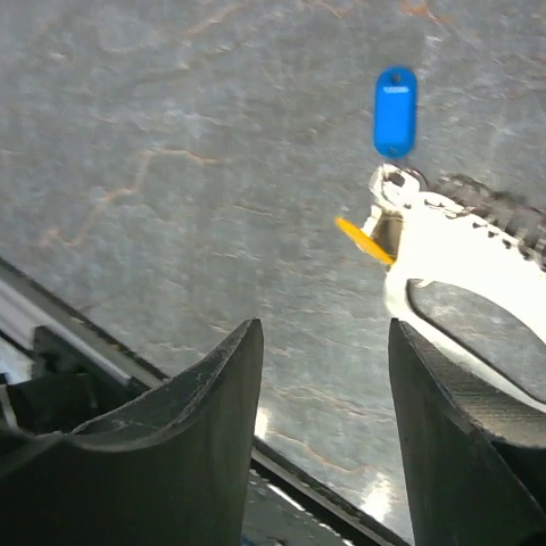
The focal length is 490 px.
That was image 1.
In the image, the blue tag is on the right.
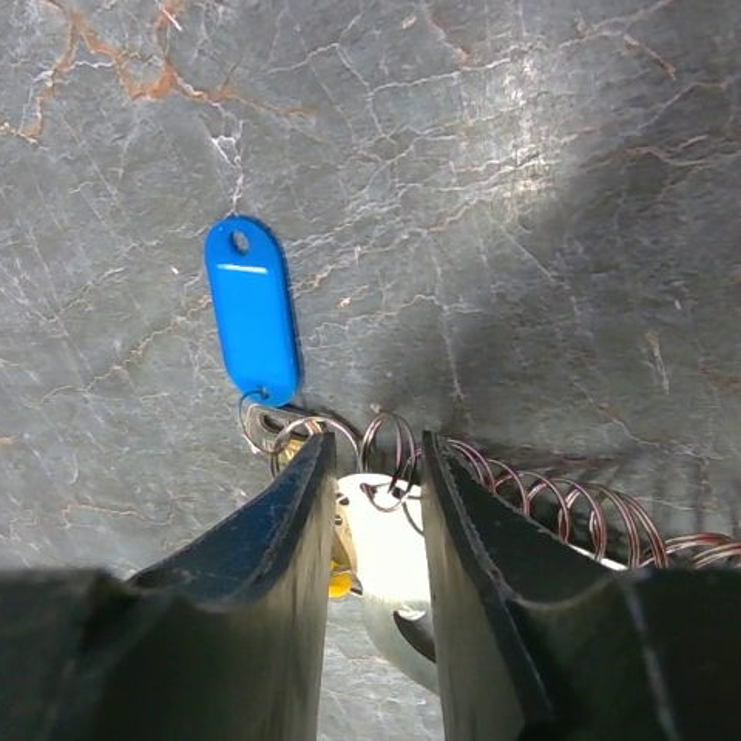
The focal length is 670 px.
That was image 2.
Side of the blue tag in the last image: left.
